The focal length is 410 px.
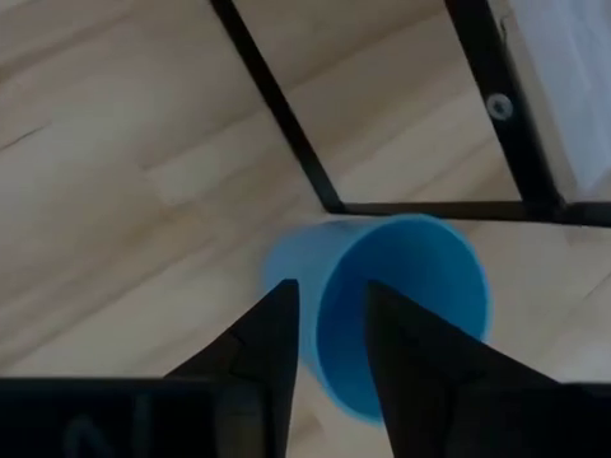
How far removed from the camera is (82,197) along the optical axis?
191 millimetres

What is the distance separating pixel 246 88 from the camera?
21.9 centimetres

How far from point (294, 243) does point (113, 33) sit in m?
0.132

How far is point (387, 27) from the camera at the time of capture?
251mm

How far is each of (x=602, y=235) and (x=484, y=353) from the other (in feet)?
1.153

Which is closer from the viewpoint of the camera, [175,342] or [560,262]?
[175,342]

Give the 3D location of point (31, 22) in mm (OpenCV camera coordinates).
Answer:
(-121, -91, 179)

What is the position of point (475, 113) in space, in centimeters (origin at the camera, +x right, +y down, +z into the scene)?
(11.6, -7.8, 28.2)

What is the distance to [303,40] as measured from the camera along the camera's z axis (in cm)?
23.0

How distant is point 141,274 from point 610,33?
0.200 m

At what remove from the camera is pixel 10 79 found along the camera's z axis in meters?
0.177

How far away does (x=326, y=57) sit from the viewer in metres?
0.236

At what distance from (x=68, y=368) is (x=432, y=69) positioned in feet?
0.880

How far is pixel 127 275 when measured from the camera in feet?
0.660

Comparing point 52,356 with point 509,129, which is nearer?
point 509,129

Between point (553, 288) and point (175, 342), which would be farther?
point (553, 288)

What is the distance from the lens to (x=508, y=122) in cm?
10.3

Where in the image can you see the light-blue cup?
(430, 270)
